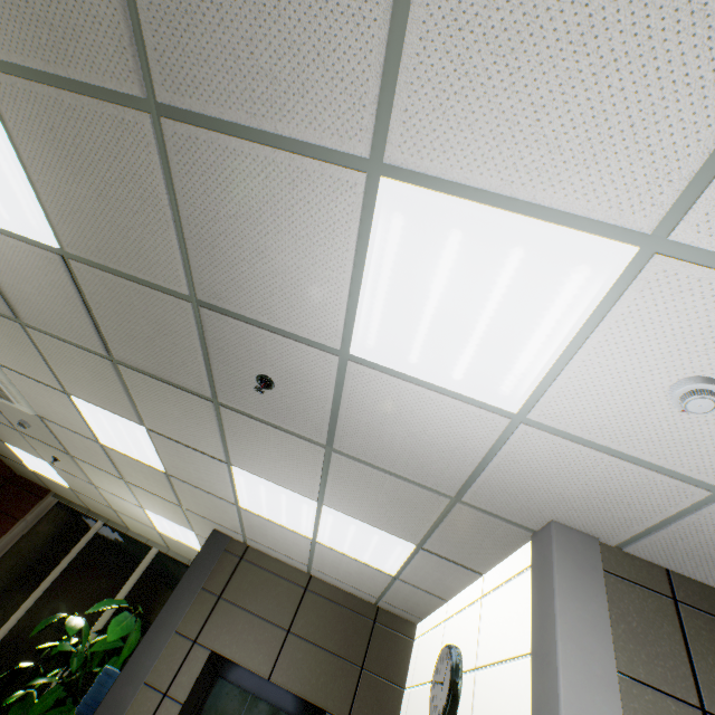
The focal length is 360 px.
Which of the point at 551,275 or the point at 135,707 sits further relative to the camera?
the point at 135,707

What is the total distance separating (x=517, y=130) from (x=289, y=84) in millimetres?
806

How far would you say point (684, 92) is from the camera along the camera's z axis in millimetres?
967

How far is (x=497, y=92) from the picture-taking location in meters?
1.10

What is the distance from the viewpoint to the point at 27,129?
1811 millimetres

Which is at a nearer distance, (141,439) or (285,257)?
(285,257)

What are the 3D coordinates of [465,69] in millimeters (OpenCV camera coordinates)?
(329, -879, 1092)

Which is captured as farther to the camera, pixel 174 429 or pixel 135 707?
pixel 135 707

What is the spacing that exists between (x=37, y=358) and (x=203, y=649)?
383cm

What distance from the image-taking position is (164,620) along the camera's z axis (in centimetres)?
442

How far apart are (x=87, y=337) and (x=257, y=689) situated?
4.27 metres

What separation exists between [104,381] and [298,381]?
7.39 feet

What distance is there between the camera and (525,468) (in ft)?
6.97

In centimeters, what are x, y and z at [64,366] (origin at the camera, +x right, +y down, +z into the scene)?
(-286, 9, 348)

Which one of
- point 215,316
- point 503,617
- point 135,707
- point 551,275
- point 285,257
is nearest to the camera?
point 551,275

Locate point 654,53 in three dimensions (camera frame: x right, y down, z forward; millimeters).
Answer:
(781, -802, 941)

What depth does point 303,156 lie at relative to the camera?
1.42m

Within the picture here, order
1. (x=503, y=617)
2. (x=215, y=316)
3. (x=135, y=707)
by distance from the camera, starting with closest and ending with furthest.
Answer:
(x=215, y=316) → (x=503, y=617) → (x=135, y=707)

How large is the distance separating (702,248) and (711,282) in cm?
13

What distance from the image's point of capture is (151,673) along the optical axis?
4094 mm

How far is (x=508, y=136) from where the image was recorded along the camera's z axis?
45.6 inches

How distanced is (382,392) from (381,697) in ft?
14.3

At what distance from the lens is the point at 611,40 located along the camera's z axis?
95cm
